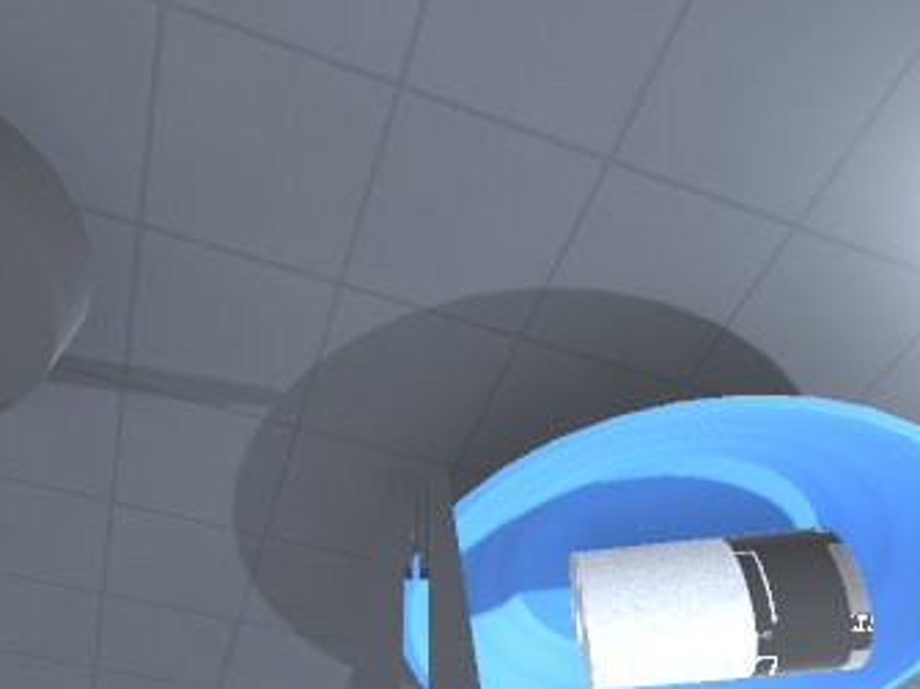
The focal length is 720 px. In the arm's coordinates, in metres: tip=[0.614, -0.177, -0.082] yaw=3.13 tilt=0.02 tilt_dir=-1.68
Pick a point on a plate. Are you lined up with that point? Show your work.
Plate: at (698, 492)
Where the gripper would land: (417, 422)
Offset right in the image ~ 0.069 m
Offset up in the image ~ -0.017 m
Image right, in the arm's axes = (cos(yaw), sin(yaw)) = (cos(3.13), sin(3.13)) = (-1.000, 0.012)
Image up, in the arm's axes = (-sin(yaw), cos(yaw)) = (-0.012, -1.000)
Move = offset right * image right + offset up * image up = 0.069 * (-1.000, 0.012) + (-0.017) * (-0.012, -1.000) = (-0.069, 0.018) m
Target = tip + move = (0.614, -0.177) + (-0.069, 0.018) = (0.545, -0.159) m
Length of the move = sqrt((-0.069)**2 + 0.018**2) = 0.071 m
Lined up (within 0.02 m)? 0.071 >= 0.02, so no
